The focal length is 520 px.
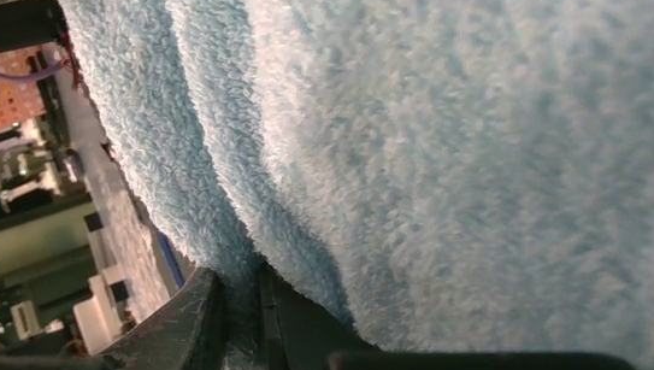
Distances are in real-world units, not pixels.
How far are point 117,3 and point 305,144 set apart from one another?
5.4 cm

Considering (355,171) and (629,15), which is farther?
(355,171)

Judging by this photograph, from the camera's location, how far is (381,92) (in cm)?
8.8

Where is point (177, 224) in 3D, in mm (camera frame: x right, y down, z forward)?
(-37, 10, 124)

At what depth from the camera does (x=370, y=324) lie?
11.3 cm

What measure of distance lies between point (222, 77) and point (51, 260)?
15.518ft

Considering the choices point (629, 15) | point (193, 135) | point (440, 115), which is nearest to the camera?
point (629, 15)

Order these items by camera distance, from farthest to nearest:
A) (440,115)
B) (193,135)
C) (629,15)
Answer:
(193,135)
(440,115)
(629,15)

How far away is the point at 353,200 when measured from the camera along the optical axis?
10.3cm

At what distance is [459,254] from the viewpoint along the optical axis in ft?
0.29

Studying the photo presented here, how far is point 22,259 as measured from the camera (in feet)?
13.43

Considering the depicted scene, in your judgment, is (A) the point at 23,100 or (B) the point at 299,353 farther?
(A) the point at 23,100

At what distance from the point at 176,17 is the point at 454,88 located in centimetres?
6.5

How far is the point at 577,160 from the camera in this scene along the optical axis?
0.231 ft

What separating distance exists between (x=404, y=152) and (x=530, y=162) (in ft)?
0.07

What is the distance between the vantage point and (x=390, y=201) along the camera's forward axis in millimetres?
96

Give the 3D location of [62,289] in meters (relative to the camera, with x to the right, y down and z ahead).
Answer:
(-2.284, 0.906, 4.238)

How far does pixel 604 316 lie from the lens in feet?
0.25

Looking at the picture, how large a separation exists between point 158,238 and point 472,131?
0.29 metres

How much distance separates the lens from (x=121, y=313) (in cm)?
75.1

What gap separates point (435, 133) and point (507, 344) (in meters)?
0.04

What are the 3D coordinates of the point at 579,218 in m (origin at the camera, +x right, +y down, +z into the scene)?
(0.033, 0.005, 0.073)

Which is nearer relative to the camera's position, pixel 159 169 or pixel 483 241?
pixel 483 241
